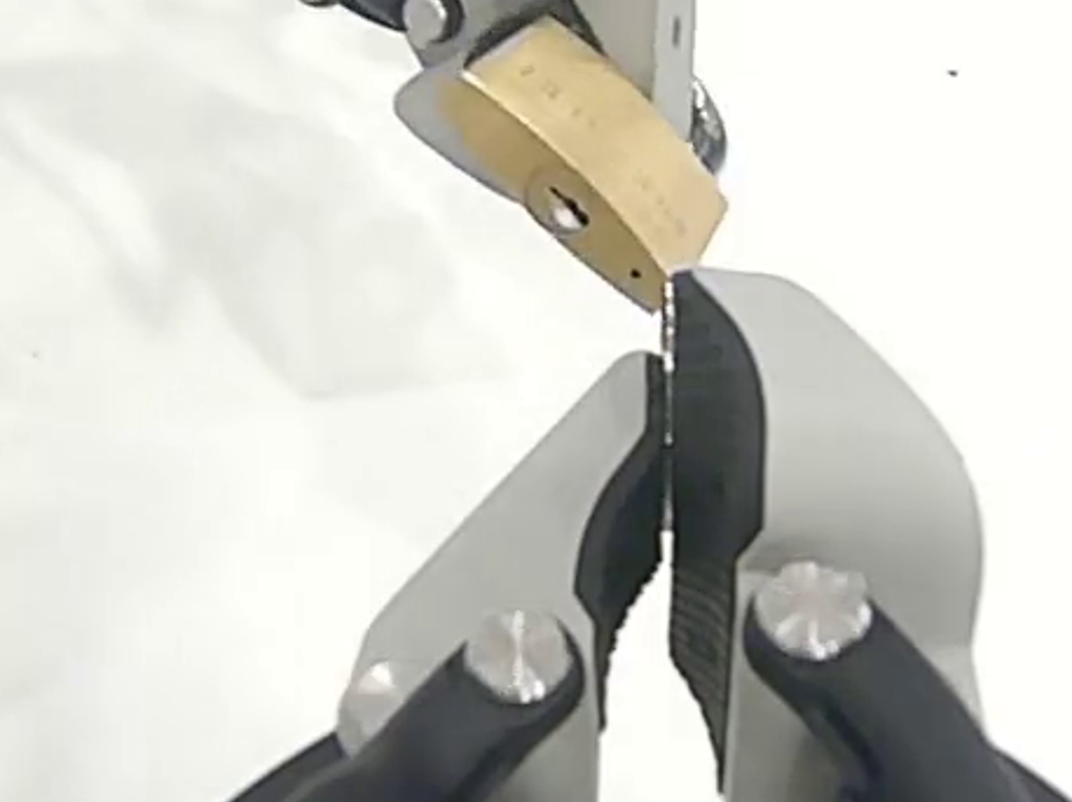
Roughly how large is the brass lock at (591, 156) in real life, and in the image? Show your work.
Actual size ≈ 4.9 cm
Edges: (473, 59), (706, 251)
Size in pixels = sqrt((706 - 473)^2 + (251 - 59)^2) = 302 px
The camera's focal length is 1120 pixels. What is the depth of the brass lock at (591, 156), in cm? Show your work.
Depth = focal length * actual size / size in pixels = 1120 * 4.9 / 302 = 18.2 cm
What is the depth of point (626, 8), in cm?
18.0
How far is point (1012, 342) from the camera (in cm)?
39.1
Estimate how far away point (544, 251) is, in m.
0.35
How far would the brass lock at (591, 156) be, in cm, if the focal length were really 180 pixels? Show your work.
Depth = focal length * actual size / size in pixels = 180 * 4.9 / 302 = 2.9 cm
